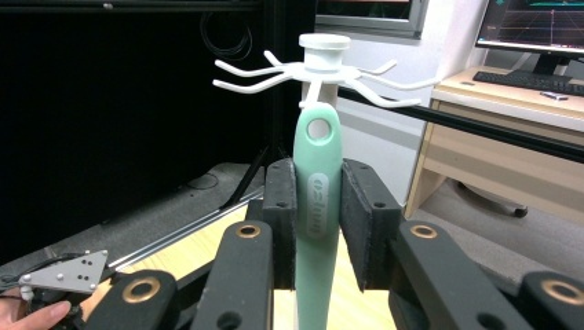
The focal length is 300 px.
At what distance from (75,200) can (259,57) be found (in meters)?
1.082

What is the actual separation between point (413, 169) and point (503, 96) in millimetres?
506

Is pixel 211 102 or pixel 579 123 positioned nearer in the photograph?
pixel 579 123

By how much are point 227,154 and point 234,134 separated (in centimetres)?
13.6

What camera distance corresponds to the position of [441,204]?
1.778 metres

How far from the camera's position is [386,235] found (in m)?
0.076

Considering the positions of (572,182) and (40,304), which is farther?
(572,182)

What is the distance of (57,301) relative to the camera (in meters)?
0.336

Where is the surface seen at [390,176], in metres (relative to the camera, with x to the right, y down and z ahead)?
(0.539, 0.059, 1.614)

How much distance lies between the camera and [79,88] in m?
1.123

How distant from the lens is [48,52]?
101.8 cm

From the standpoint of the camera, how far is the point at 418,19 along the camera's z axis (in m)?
1.252

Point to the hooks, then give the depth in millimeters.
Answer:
(324, 70), 147 millimeters

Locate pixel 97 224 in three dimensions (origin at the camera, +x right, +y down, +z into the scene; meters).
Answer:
(-0.898, 0.274, 1.376)

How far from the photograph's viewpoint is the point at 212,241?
24.31 inches

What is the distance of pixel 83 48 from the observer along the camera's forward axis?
3.558ft

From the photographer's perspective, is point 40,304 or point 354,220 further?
point 40,304

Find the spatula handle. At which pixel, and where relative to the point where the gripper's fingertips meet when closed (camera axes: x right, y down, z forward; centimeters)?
(317, 206), offset (0.1, 0.7, -0.3)

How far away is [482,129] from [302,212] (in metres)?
1.035
